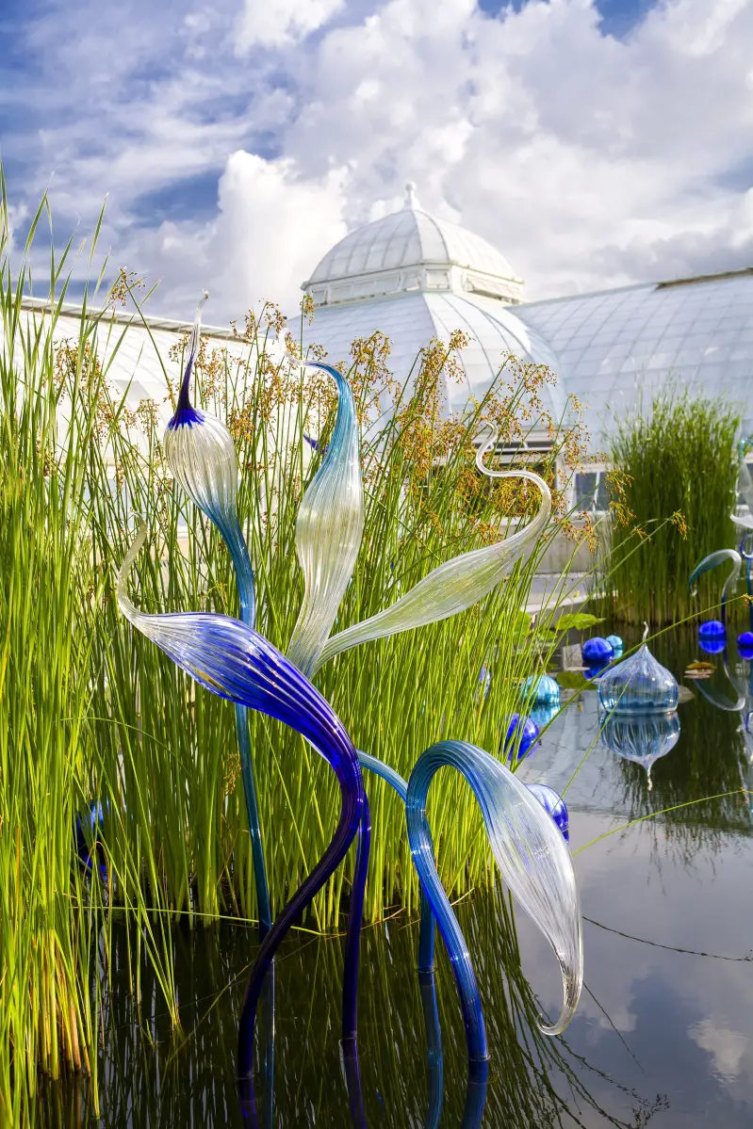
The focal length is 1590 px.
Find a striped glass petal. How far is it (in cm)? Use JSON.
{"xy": [285, 701], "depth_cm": 393.9}
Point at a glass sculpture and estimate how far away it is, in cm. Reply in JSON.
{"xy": [316, 719], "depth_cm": 398.6}
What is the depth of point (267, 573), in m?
5.547
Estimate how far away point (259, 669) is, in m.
3.902
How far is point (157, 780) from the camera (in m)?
5.430
